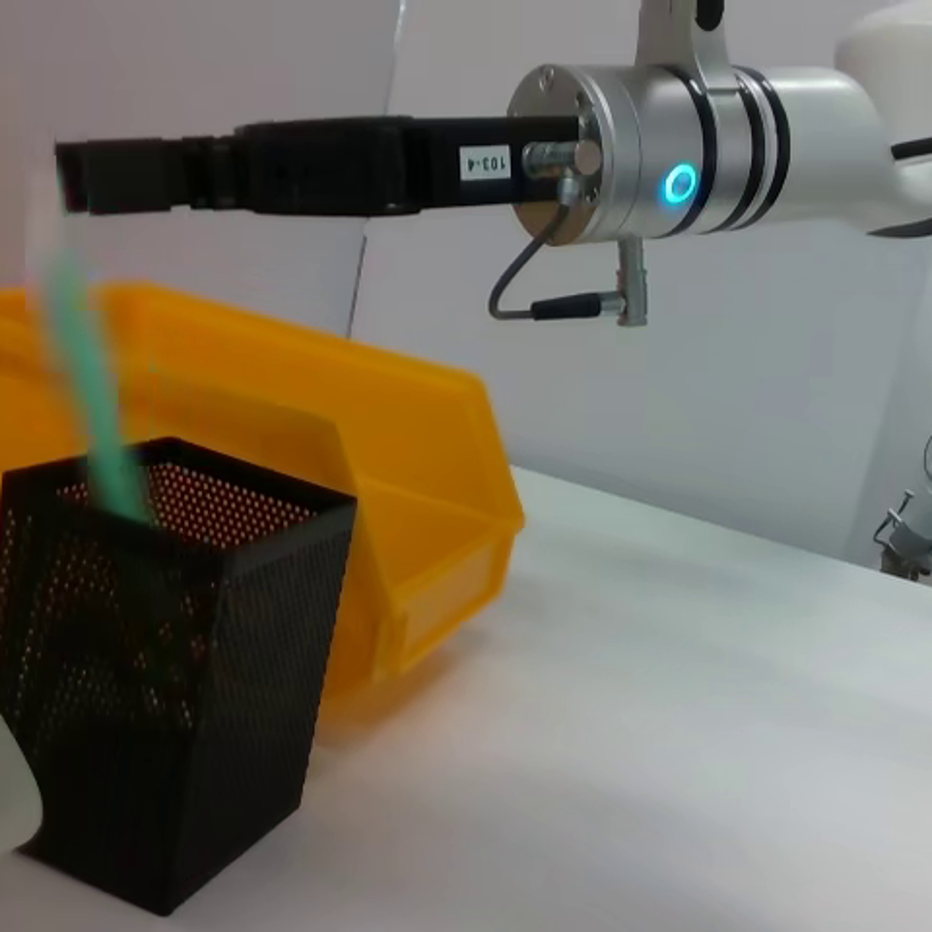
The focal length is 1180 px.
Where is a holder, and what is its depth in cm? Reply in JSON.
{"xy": [160, 680], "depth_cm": 31.6}
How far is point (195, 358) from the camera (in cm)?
56.5
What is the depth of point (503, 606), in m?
0.603
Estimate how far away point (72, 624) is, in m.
0.321
